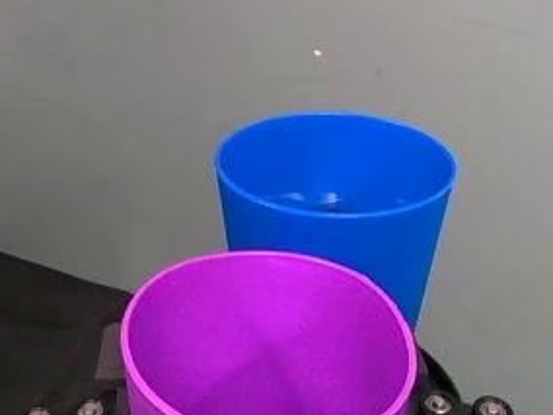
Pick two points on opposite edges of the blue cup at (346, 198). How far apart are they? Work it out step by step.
Actual span ≈ 6.3 cm
Endpoints: (222, 146), (439, 237)
Span in pixels = √((439 - 222)² + (237 - 146)²) = 235 px
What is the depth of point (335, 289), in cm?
14.9
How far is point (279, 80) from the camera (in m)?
0.680
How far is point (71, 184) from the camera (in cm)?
85.9
